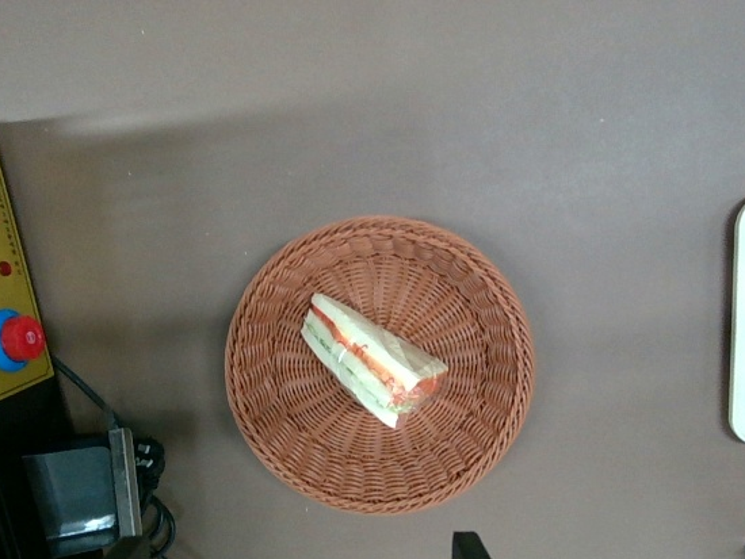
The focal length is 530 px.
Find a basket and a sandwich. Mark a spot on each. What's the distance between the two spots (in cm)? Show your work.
Basket: pixel (402, 271), depth ≈ 51.7 cm
Sandwich: pixel (390, 375), depth ≈ 43.3 cm
Gap in the image plane ≈ 9.6 cm
Depth gap = 51.7 − 43.3 = 8.4 cm
Distance = √(gap in the image plane² + depth gap²) = √(9.6² + 8.4²) = 12.8 cm
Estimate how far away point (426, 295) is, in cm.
52.0
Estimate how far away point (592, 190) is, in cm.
51.2
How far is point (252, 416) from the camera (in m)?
0.517
